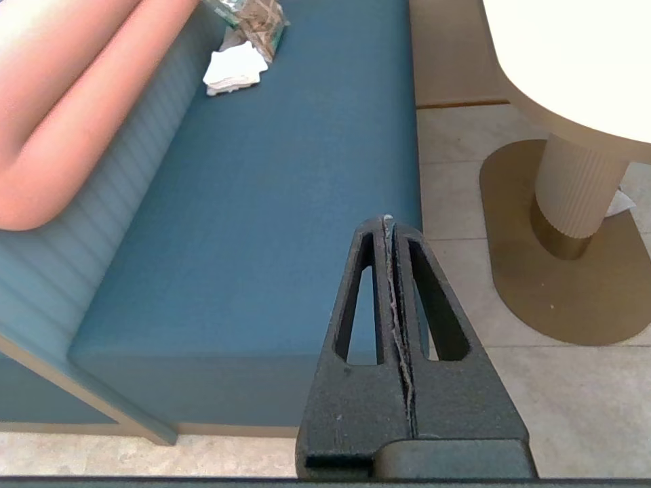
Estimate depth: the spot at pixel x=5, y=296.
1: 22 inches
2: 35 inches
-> 1
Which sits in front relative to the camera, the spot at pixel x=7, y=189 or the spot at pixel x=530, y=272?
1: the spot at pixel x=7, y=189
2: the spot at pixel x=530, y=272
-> 1
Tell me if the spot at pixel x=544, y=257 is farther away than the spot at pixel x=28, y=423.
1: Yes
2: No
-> 1
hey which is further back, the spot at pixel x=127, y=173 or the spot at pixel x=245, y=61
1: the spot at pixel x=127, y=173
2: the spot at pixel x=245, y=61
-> 2
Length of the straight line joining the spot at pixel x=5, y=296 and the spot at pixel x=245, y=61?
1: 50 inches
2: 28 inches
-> 2
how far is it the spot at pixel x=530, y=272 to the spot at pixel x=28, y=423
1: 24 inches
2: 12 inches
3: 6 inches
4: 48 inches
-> 4
